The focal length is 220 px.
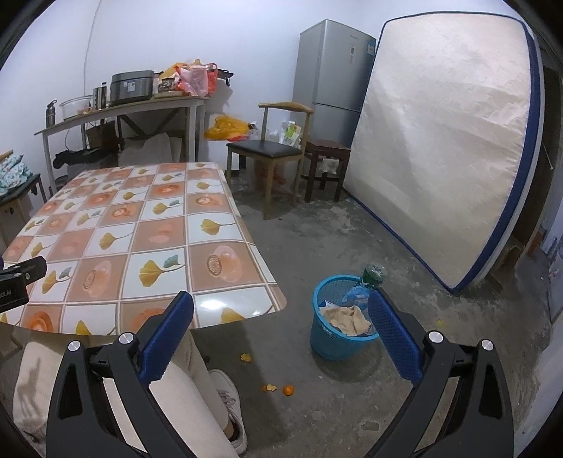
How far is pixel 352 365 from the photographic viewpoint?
0.610m

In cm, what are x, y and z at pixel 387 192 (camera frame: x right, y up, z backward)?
(77.7, 29.1, -140.2)

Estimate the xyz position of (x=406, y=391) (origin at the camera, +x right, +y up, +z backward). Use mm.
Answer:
(441, -550, -503)

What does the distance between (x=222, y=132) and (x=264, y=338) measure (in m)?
1.873

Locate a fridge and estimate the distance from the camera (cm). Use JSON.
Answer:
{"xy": [333, 74], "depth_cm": 150.0}

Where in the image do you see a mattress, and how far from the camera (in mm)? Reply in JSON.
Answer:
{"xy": [447, 148], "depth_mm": 912}

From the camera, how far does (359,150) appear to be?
5.543 feet

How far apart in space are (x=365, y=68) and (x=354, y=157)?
92.7 cm

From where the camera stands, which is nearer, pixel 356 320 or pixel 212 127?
pixel 356 320

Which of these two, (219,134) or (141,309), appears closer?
(141,309)

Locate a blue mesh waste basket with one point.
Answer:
(329, 340)

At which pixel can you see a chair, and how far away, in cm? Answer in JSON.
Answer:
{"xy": [271, 152], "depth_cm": 119.5}

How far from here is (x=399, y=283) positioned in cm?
97.3

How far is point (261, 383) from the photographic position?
54.5 centimetres

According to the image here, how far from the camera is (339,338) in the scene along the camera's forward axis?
1.625ft

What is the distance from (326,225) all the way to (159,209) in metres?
1.117

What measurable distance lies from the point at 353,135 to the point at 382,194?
0.792 meters

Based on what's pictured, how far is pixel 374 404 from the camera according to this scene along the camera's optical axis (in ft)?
1.577

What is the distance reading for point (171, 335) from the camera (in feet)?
0.266

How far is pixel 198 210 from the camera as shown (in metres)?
0.405

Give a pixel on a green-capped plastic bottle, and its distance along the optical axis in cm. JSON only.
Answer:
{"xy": [372, 277], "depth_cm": 57.2}
